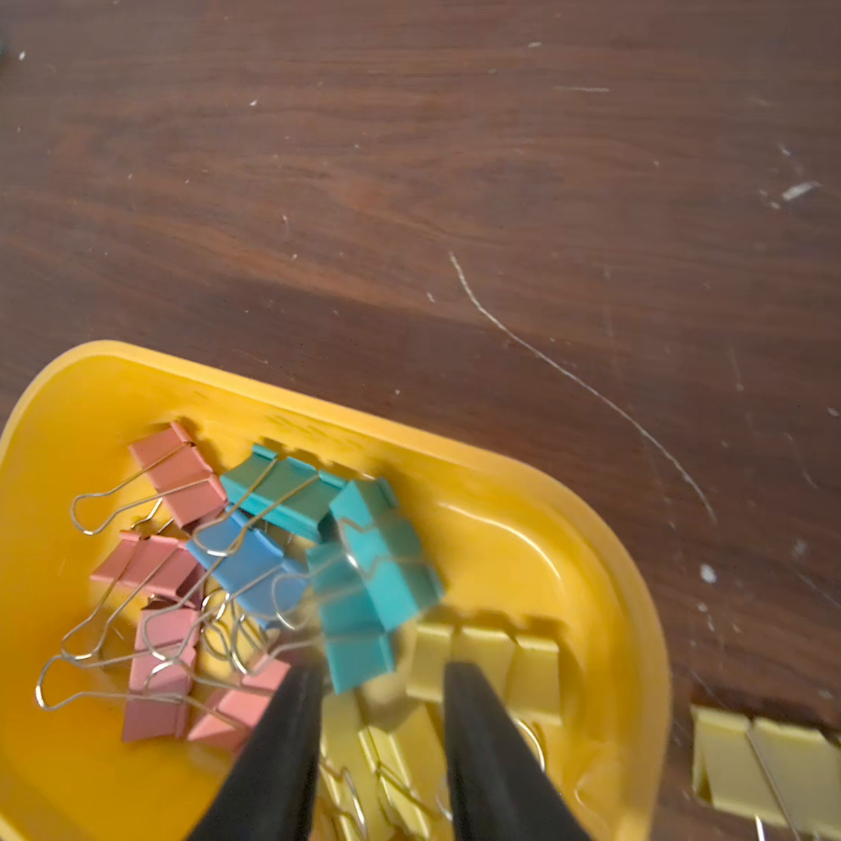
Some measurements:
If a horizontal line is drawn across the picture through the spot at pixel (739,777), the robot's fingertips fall above it.
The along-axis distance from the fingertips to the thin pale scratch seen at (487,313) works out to 14.3 cm.
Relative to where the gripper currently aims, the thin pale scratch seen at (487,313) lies 5.5 cm right and 3.6 cm up.
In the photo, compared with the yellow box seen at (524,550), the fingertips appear lower.
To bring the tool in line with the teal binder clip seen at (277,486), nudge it left.
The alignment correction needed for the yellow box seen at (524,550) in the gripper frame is 6.2 cm right and 3.3 cm down.
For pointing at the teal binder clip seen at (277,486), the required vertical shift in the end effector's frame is down.
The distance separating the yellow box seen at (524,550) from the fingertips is 10.7 cm.
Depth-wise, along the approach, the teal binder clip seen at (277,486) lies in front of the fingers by 11.4 cm.
